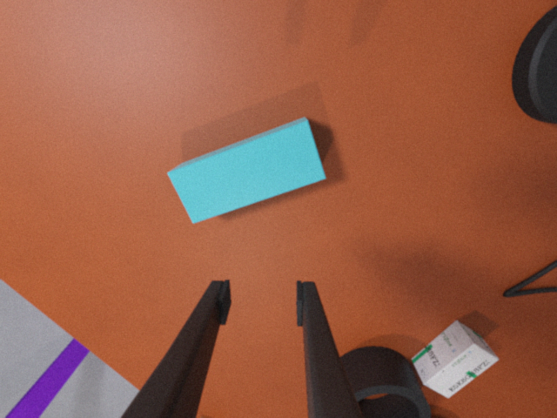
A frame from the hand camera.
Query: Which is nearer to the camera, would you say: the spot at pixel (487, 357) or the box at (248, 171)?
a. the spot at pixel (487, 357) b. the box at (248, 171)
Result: b.
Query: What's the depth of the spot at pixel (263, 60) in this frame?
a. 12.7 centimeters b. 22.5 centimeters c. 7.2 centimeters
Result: b.
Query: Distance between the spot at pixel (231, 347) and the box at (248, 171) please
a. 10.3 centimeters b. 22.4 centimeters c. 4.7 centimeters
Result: b.
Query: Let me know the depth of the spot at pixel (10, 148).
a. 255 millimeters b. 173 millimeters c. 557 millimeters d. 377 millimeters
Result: a.
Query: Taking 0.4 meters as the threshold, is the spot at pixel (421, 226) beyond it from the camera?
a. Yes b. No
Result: b.
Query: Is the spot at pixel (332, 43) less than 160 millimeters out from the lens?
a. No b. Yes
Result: a.
